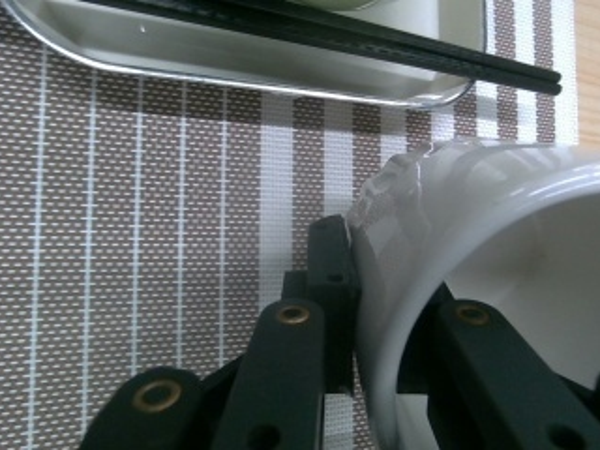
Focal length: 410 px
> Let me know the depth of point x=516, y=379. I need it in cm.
5.5 centimeters.
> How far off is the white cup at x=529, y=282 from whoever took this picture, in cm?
15.3 centimeters.
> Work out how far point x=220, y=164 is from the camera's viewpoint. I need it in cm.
13.3 centimeters.
